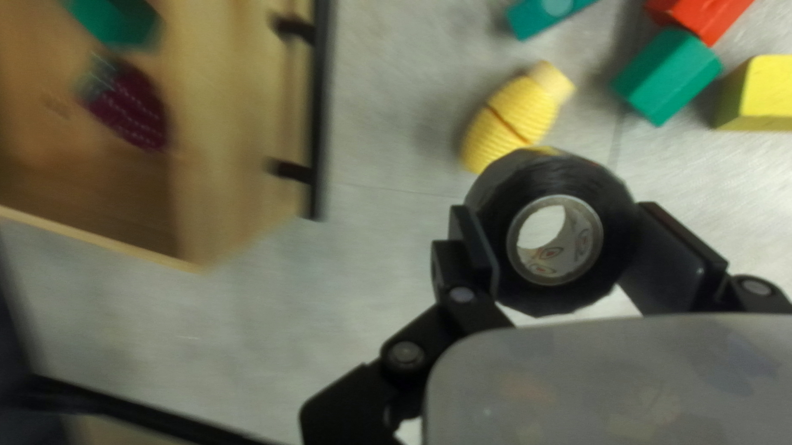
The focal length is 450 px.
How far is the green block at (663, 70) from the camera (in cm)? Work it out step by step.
True size ≈ 3.6 cm
Endpoints: (642, 50), (692, 99)
Size in pixels = √((692 - 642)² + (99 - 50)²) = 70 px
Depth = focal length · true size / size in pixels = 450 · 3.6 / 70 = 23.1 cm
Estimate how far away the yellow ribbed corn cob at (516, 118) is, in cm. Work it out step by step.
True size ≈ 7.6 cm
Endpoints: (467, 167), (562, 73)
Size in pixels = √((562 - 467)² + (167 - 73)²) = 134 px
Depth = focal length · true size / size in pixels = 450 · 7.6 / 134 = 25.5 cm
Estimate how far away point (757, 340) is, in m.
0.08
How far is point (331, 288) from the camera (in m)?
0.38
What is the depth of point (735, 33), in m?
0.24
